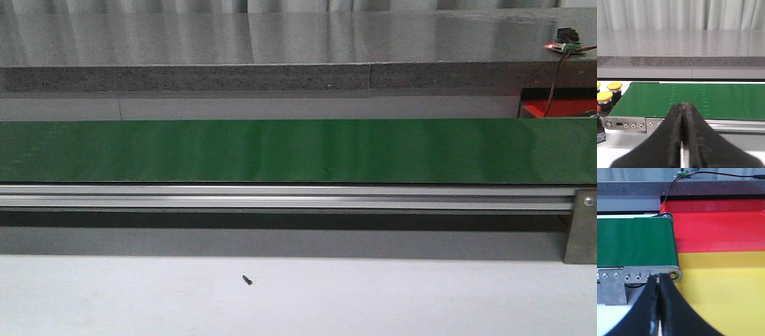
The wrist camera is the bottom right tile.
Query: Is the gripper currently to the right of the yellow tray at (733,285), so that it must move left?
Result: no
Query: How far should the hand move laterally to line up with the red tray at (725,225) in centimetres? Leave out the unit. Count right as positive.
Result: 16.8
